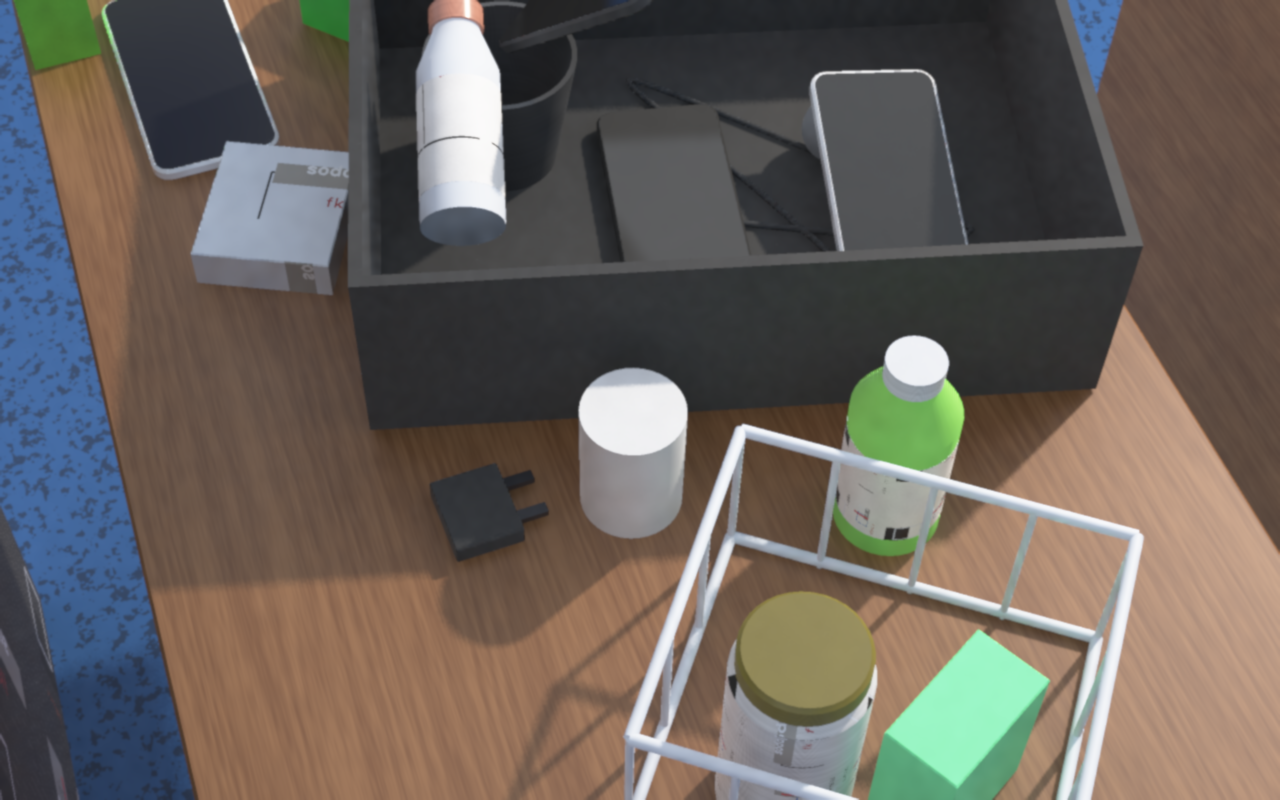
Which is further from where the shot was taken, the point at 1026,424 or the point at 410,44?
the point at 410,44

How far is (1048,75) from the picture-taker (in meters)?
1.15

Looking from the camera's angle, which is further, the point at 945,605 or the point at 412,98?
the point at 412,98

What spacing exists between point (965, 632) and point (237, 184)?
48.6cm

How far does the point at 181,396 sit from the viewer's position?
109.9cm

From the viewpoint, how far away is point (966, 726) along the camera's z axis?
0.89 meters

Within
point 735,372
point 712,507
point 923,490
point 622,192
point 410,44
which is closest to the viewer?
point 712,507

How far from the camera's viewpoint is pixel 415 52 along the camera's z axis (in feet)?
4.12

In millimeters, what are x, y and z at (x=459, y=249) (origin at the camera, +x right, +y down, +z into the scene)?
(-104, -87, 1159)

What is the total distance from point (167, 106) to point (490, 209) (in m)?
0.28

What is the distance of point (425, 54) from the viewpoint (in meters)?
1.09

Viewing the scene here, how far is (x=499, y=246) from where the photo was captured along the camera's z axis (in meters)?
1.16

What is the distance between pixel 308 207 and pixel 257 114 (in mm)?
102

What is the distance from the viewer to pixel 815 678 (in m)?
0.84

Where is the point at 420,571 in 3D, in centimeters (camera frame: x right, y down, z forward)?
(-11.3, 8.8, 103.5)

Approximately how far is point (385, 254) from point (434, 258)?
28 mm

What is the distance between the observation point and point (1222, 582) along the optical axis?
1039mm
